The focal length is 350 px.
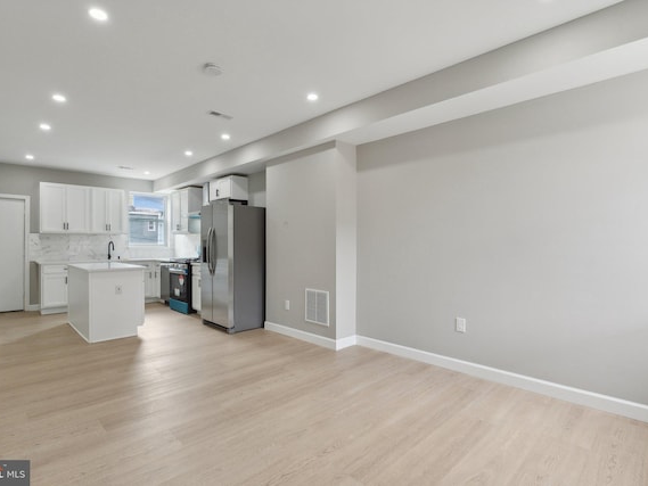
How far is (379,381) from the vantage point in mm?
3132

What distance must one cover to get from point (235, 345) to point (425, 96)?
11.0 feet

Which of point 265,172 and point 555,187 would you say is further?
point 265,172

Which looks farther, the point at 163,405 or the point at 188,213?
the point at 188,213

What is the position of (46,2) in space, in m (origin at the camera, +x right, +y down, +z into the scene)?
(-1.68, -1.45, 2.09)

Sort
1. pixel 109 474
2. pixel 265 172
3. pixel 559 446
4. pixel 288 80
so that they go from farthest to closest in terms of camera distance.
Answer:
pixel 265 172 → pixel 288 80 → pixel 559 446 → pixel 109 474

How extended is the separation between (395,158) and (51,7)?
308 cm

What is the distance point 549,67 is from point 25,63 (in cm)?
395

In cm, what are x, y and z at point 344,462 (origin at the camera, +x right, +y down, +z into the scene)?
(11, 123, 198)

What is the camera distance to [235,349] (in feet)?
13.2

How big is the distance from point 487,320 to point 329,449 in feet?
6.20

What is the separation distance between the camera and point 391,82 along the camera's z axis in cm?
319

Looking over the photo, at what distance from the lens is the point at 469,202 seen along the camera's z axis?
3334 mm

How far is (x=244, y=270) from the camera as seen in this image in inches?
193

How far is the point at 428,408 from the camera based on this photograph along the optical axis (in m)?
2.65

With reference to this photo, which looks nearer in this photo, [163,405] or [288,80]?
[163,405]

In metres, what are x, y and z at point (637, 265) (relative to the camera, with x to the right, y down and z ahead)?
(2.19, 0.16, 2.53)

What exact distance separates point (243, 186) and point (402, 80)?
3.40 meters

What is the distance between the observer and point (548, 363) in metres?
2.89

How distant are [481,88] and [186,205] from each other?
5.72 m

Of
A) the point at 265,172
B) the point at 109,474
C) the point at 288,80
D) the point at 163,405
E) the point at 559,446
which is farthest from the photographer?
the point at 265,172

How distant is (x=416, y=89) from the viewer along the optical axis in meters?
3.13

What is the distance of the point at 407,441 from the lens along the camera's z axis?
2203 millimetres
